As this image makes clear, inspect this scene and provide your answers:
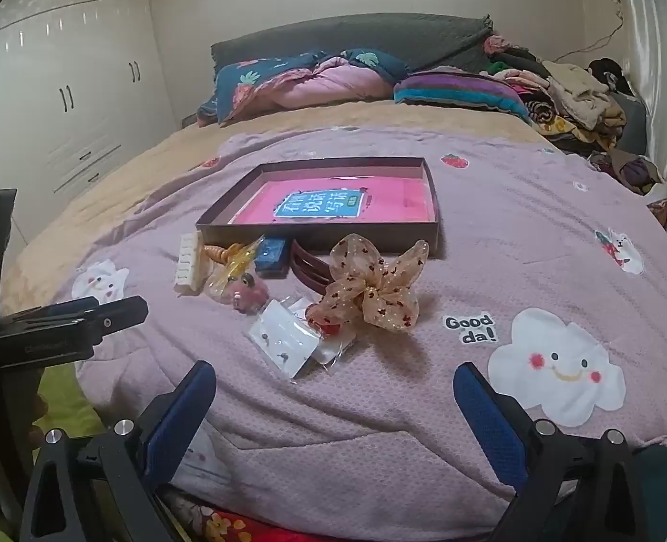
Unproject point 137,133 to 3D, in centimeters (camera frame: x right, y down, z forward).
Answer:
(-178.8, -128.2, 201.6)

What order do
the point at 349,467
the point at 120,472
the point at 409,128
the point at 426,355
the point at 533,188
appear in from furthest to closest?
1. the point at 409,128
2. the point at 533,188
3. the point at 426,355
4. the point at 349,467
5. the point at 120,472

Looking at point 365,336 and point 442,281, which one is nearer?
point 365,336

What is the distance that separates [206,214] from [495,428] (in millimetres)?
413

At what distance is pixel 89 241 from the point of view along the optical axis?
514mm

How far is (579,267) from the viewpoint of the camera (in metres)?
0.264

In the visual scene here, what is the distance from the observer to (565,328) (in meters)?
0.209

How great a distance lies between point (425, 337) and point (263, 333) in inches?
5.46

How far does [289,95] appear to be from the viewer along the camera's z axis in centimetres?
124.6

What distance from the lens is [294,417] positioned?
200 millimetres

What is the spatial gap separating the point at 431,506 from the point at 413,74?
4.988ft

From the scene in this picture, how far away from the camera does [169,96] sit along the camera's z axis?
226.5 centimetres

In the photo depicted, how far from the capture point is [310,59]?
123.2 cm

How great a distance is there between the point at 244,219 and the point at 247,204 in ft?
0.184

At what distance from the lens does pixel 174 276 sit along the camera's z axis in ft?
1.130

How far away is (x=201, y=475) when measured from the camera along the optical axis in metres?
0.215

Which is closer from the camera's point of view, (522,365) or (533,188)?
(522,365)

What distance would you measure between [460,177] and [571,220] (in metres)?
0.211

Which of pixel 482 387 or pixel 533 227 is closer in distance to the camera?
pixel 482 387

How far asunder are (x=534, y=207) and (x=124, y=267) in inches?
25.87

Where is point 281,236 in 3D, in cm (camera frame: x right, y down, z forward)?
(-6.1, -4.1, 33.8)

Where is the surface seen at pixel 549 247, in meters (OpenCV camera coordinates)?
(0.274, -0.033, 0.299)

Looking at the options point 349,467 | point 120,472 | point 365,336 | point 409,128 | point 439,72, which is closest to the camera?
point 120,472
